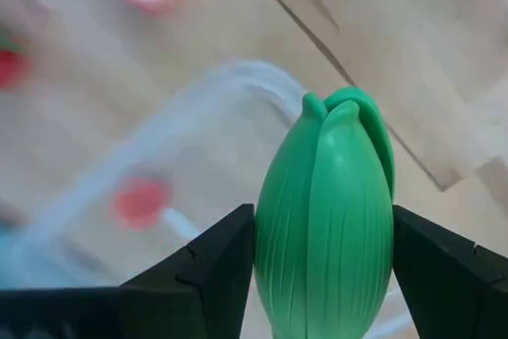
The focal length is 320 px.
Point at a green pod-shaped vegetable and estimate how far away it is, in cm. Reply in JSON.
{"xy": [324, 219], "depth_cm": 8.6}
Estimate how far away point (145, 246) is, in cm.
26.9
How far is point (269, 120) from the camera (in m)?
0.213
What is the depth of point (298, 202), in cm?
8.8
